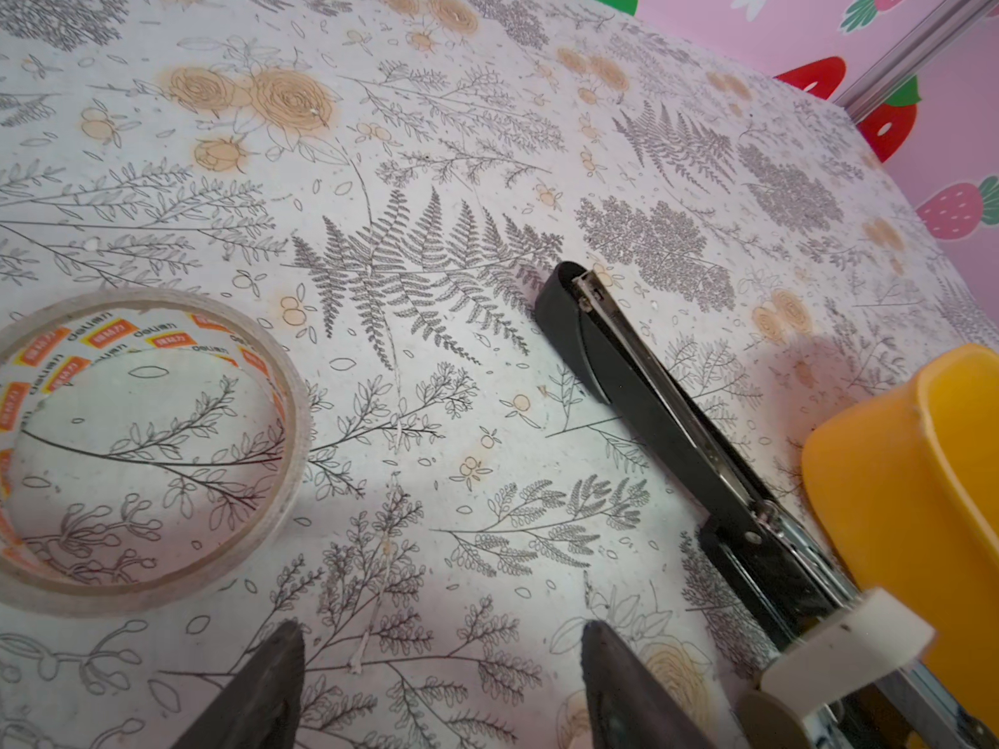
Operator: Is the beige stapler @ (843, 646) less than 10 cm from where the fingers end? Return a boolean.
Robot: false
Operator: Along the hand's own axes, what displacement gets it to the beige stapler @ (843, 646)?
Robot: right by 13.3 cm / down by 4.4 cm / forward by 2.8 cm
